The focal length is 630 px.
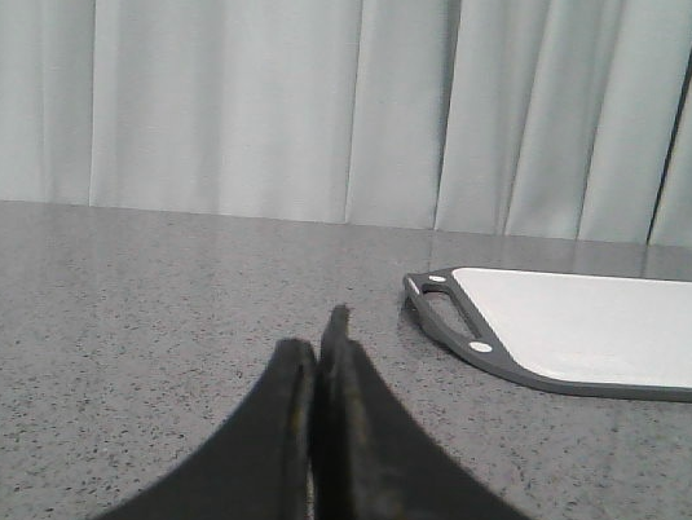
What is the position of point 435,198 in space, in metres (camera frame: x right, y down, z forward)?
(0.111, -0.077, 0.792)

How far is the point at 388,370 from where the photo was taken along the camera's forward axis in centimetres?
40.8

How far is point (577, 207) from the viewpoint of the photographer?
2.701 ft

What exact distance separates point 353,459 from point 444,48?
2.360ft

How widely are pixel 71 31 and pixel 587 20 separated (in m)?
0.59

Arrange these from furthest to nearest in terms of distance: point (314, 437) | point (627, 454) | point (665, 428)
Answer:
point (665, 428) > point (627, 454) > point (314, 437)

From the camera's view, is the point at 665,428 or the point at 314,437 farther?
the point at 665,428

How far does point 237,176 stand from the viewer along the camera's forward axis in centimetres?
76.9

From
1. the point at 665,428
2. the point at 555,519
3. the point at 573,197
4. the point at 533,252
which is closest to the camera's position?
the point at 555,519

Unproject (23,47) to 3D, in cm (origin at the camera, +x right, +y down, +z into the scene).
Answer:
(-36.5, -24.1, 70.7)

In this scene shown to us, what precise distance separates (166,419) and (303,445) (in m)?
0.26

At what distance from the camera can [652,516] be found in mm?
293

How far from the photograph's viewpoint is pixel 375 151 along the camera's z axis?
0.76 meters

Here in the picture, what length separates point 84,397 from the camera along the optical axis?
34.3 cm

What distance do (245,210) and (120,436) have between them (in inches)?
19.39

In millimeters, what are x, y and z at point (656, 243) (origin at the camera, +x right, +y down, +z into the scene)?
(399, -21, 836)

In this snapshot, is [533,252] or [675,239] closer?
[533,252]

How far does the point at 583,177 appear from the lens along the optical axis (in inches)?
32.04

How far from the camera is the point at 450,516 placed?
66 mm

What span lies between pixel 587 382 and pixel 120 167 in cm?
58.0

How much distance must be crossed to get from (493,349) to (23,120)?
60.4 centimetres

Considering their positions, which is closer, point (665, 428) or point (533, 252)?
point (665, 428)

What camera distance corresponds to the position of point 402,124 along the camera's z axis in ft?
2.48
